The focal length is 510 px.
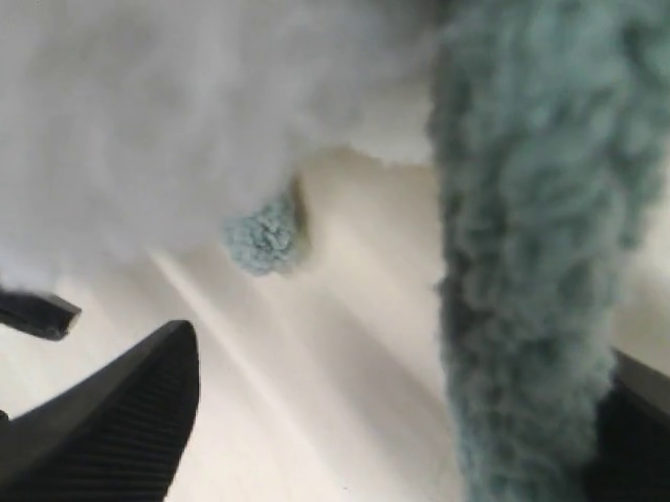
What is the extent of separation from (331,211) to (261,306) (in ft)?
0.151

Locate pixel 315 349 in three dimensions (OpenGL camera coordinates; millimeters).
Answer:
(-6, -42, -180)

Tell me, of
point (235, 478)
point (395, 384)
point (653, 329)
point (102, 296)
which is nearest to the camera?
point (653, 329)

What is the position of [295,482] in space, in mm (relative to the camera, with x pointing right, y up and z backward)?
(-13, -90, -185)

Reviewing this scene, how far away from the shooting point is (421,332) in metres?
0.160

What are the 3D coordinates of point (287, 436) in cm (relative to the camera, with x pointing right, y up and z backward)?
(-1.7, -7.4, -18.6)

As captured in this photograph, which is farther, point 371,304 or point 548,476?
point 371,304

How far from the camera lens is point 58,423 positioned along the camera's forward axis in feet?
0.240

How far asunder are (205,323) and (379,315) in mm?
76

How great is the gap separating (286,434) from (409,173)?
10.3cm

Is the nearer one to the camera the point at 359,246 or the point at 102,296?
the point at 359,246

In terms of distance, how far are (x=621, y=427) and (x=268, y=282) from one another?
0.132 metres

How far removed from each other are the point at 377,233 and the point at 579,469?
0.094 meters

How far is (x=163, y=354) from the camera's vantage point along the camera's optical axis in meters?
0.097

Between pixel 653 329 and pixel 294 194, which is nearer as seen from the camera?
pixel 653 329

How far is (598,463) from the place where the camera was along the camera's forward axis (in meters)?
0.081

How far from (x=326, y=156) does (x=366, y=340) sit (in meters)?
0.063

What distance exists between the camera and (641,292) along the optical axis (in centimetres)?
13.3

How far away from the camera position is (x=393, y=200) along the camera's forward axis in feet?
0.540

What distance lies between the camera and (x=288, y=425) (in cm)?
18.6

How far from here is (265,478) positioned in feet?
0.627

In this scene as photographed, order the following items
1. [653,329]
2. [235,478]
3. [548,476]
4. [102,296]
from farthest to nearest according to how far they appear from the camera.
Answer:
[102,296], [235,478], [653,329], [548,476]

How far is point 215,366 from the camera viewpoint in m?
0.202
